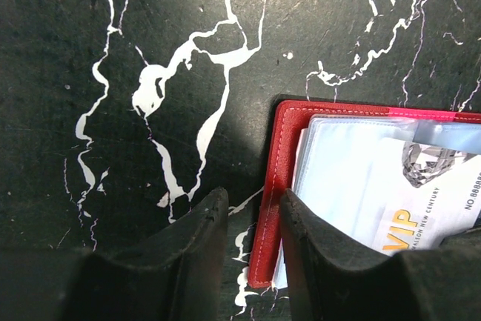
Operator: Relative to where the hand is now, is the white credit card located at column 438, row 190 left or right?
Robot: Right
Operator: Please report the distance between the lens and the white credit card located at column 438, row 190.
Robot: 0.153 m
